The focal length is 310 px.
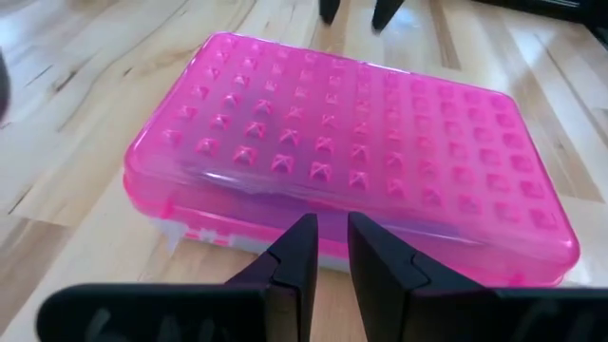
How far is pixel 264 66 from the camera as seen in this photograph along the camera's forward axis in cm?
17.7

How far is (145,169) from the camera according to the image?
12.6cm

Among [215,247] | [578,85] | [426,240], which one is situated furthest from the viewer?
[578,85]

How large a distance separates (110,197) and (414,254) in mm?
179

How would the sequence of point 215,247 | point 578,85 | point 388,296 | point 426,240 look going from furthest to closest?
point 578,85
point 215,247
point 426,240
point 388,296

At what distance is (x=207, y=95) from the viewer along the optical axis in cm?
15.6

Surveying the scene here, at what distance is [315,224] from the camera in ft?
0.31

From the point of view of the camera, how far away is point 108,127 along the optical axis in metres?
0.21

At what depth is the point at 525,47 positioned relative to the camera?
394 millimetres

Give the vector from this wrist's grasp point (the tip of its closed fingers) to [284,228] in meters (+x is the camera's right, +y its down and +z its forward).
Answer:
(-0.019, 0.004, 0.022)

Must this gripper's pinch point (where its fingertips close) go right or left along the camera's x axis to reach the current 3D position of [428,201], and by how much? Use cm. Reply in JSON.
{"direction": "right", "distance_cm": 4.3}

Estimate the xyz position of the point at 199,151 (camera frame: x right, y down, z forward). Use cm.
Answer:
(-4.6, -1.0, 13.3)

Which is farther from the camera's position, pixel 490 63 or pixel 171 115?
pixel 490 63

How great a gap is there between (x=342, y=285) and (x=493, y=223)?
0.08m

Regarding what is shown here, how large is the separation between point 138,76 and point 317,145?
195 mm

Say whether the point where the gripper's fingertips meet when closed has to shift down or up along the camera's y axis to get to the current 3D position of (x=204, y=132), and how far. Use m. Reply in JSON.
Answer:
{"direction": "up", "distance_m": 0.038}

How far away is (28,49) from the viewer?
0.26 m

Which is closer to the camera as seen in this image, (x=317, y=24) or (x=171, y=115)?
(x=171, y=115)

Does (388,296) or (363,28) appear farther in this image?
(363,28)

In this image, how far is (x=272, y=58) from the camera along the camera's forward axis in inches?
7.20

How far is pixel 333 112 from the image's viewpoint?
0.16 metres

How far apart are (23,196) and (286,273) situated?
193mm

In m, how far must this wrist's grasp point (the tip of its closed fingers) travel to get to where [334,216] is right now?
0.02

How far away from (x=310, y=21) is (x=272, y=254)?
345 mm

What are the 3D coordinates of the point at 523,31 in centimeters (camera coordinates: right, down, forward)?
(30.6, -19.9, 42.6)

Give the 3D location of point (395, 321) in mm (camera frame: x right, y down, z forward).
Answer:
(19, 31, 64)

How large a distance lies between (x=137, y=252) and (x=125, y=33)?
232 millimetres
